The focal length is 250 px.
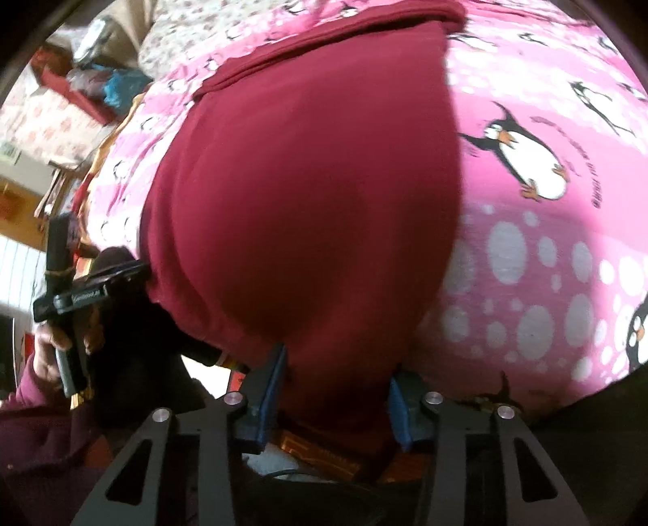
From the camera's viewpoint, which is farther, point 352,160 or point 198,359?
point 198,359

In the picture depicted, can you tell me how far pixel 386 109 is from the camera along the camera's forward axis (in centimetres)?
10.5

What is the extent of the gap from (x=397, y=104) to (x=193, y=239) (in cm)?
16.2

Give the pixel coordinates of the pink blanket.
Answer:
[547,263]

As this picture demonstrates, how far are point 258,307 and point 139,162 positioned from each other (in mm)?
522

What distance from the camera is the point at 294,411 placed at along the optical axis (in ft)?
0.444

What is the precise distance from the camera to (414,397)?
0.082 metres

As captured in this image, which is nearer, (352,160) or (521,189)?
(521,189)

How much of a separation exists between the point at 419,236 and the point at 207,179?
0.518ft

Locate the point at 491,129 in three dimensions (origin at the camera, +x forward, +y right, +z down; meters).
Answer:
(0.081, 0.078, -0.075)

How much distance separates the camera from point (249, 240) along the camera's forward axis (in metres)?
0.136

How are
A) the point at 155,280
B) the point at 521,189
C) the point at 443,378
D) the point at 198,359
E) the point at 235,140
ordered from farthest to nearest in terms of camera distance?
the point at 198,359
the point at 155,280
the point at 235,140
the point at 443,378
the point at 521,189

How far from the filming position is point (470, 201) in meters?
0.085

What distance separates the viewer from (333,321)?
0.115 meters

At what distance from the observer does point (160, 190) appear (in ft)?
0.677

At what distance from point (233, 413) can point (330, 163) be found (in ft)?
0.383

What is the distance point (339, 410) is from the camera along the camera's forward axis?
123 millimetres

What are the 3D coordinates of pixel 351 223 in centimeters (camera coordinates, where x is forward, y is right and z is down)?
(10.9, 1.1, -2.8)
